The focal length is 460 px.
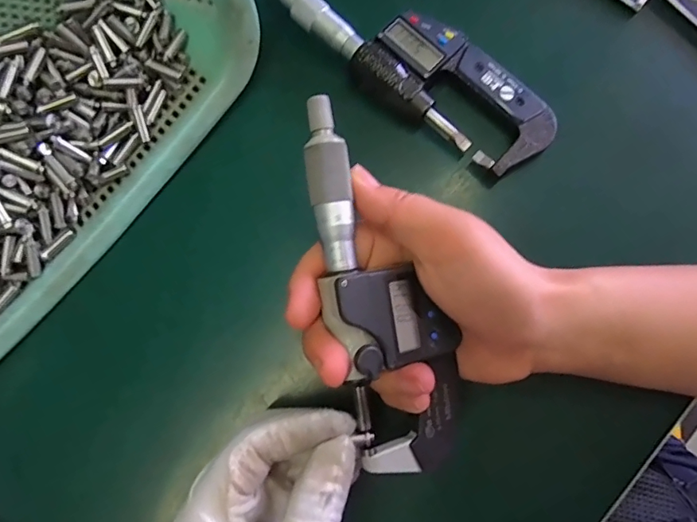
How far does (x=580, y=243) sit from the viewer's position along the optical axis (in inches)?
14.29

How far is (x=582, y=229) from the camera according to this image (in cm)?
35.8

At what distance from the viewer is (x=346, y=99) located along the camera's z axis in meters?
0.296

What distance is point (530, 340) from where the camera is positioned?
0.619ft

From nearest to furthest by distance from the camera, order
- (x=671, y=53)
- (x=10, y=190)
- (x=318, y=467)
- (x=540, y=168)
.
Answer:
(x=318, y=467)
(x=10, y=190)
(x=671, y=53)
(x=540, y=168)

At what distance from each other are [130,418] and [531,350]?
40.4cm

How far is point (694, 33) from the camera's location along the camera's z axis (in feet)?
0.889

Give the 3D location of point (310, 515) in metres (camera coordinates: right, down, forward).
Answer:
(-0.014, 0.095, 0.174)

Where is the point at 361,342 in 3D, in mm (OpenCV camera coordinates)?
(5, 33, 189)

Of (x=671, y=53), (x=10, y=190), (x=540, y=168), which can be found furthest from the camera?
(x=540, y=168)

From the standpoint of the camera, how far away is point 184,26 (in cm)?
26.1

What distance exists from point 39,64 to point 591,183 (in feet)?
1.173

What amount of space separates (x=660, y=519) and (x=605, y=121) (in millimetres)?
275

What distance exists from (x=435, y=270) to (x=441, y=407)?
2.63 inches

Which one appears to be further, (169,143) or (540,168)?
(540,168)

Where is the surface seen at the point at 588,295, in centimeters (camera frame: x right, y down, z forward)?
(9.6, 1.4, 18.6)

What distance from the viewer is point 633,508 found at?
31.8 cm

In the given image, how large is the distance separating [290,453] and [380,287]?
0.077 meters

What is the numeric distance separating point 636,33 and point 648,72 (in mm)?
25

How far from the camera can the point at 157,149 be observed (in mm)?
259

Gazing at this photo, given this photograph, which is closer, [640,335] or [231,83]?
[640,335]

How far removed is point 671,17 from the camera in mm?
273

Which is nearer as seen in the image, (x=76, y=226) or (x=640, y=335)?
(x=640, y=335)
